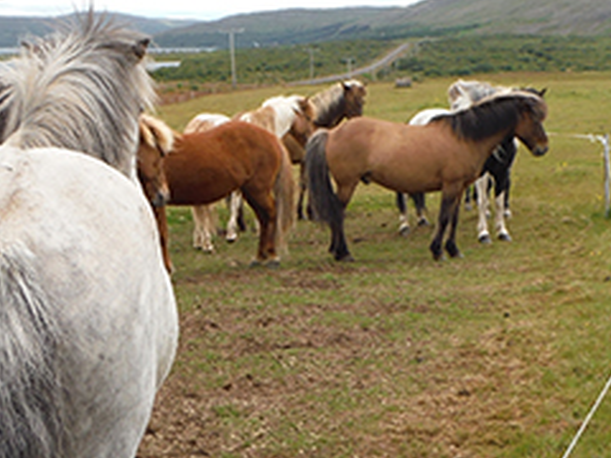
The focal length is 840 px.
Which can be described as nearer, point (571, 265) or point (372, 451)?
point (372, 451)

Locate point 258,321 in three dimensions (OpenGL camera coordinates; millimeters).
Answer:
(-462, -927, -8475)

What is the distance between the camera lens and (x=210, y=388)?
6.68 meters

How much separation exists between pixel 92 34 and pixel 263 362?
4.31 m

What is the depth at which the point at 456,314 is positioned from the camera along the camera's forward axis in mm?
8601

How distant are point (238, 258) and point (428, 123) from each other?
10.6ft

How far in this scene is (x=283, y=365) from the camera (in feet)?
23.6

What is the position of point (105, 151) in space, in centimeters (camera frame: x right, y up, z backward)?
(-75, 30, -321)

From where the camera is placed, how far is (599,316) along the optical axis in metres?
7.98

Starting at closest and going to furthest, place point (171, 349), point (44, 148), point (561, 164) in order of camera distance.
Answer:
1. point (44, 148)
2. point (171, 349)
3. point (561, 164)

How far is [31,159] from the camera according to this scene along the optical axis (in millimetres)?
2501

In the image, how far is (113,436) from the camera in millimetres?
2548

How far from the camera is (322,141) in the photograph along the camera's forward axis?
38.2 feet

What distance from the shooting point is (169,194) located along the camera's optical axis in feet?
32.9

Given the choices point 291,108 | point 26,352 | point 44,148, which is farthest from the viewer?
point 291,108

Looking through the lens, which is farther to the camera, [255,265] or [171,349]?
[255,265]

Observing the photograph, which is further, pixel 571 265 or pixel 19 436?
pixel 571 265

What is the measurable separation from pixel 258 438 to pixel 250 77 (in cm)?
6674

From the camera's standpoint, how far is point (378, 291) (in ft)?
31.3

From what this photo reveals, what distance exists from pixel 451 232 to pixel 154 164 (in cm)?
446

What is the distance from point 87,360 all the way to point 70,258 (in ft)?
0.94

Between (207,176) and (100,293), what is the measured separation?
8.18m

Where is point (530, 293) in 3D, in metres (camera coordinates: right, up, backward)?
(2.52, -0.72, -9.23)
